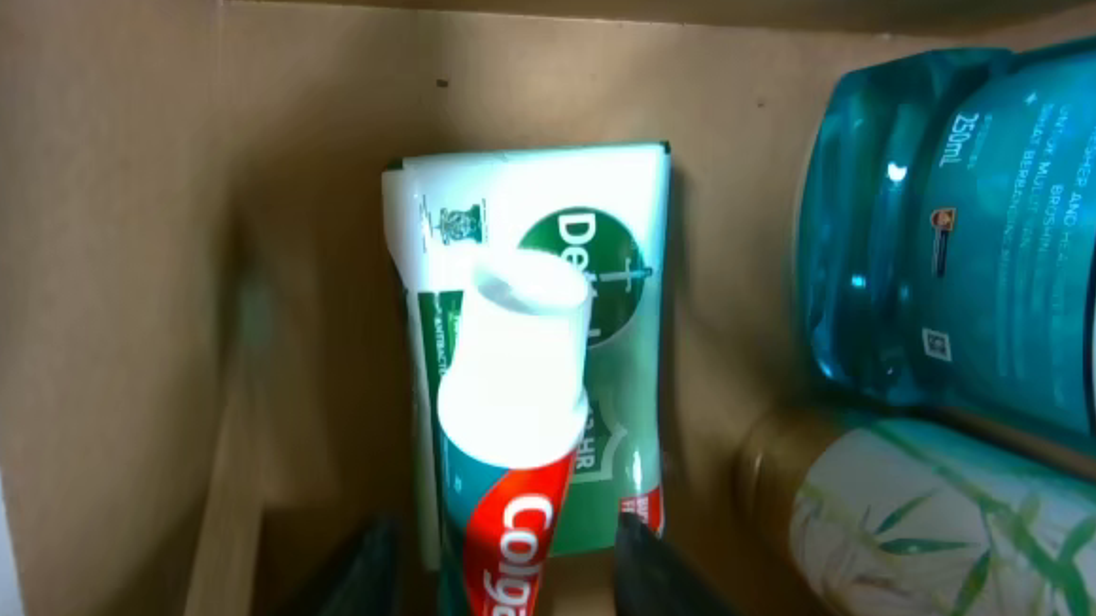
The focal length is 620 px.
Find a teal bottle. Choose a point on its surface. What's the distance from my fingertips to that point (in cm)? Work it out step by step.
Where the fingertips would meet: pixel (506, 541), depth: about 9.5 cm
Teal bottle: pixel (955, 265), depth: about 11.0 cm
Forward = object depth - fingertip depth = 11.0 - 9.5 = 1.5 cm
Right of the fingertips: about 8.1 cm
Down from the fingertips: about -4.4 cm
Straight-line distance = sqrt(forward^2 + right^2 + down^2) = sqrt(1.5^2 + 8.1^2 + (-4.4)^2) = 9.3 cm
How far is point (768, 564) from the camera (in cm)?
18.0
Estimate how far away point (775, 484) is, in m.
0.15
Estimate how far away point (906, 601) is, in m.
0.12
